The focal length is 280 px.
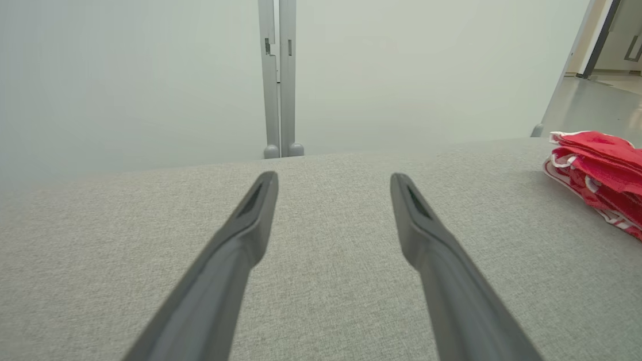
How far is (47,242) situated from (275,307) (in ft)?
0.761

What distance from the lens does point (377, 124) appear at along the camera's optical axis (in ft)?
2.643

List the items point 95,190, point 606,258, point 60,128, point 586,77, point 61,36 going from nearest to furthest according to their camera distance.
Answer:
1. point 606,258
2. point 95,190
3. point 61,36
4. point 60,128
5. point 586,77

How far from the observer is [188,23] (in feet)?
1.807

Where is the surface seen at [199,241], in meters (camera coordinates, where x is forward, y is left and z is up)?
(0.265, 0.114, -0.057)

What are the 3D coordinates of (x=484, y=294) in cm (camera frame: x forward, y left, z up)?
(6.2, -3.6, -2.5)

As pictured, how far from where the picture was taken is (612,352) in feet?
0.634

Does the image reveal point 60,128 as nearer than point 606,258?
No

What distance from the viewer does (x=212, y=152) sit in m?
0.709

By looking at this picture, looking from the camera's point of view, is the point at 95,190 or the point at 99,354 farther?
the point at 95,190

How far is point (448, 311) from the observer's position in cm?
6.3

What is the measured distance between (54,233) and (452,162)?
19.73 inches

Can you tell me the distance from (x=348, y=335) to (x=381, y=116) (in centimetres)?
68.3

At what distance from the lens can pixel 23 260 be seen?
0.240 m

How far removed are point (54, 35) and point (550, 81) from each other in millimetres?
1364

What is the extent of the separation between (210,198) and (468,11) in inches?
31.24

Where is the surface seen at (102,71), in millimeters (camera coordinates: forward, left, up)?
(549, 447, 222)

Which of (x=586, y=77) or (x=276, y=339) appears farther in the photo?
(x=586, y=77)

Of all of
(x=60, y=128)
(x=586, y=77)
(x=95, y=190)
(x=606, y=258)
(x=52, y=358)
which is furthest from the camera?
(x=586, y=77)

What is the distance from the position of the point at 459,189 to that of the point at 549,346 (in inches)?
7.61

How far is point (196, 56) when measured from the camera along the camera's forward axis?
1.928ft

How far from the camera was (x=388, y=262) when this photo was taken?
252mm

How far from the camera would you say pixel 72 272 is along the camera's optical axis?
0.755 feet
